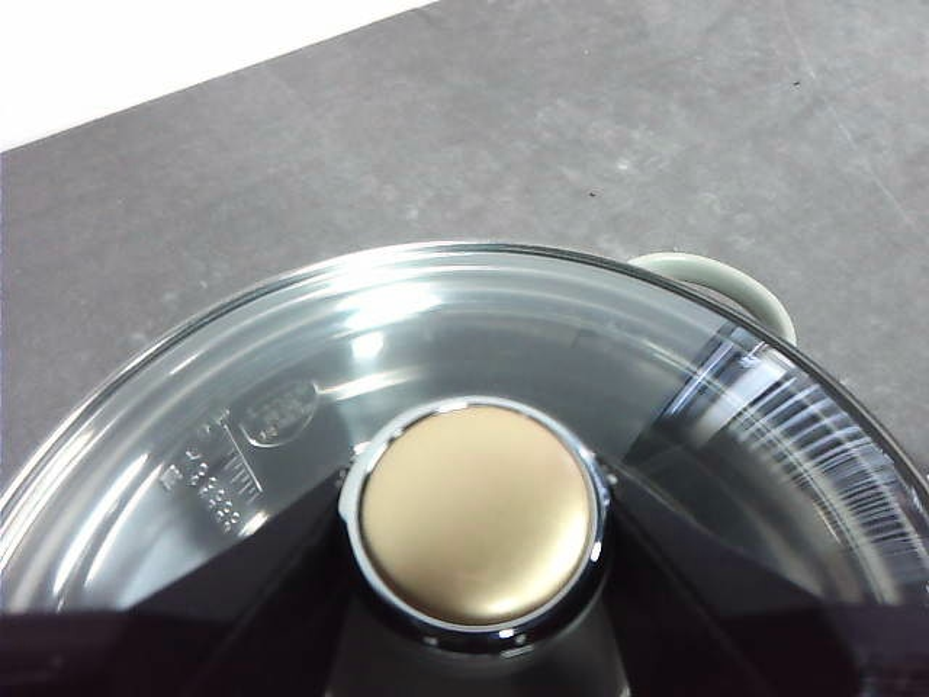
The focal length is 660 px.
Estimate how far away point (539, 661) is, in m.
0.10
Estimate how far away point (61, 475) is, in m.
0.15
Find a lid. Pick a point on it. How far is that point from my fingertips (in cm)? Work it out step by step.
Where the fingertips would meet: at (474, 482), depth ≈ 13.3 cm
Lid: at (611, 376), depth ≈ 17.9 cm
Forward = object depth − fingertip depth = 17.9 − 13.3 = 4.6 cm
Right of the fingertips ≈ 3.7 cm
Down from the fingertips ≈ -1.9 cm
Straight-line distance = √(forward² + right² + down²) = √(4.6² + 3.7² + (-1.9)²) = 6.2 cm
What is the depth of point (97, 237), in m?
0.43
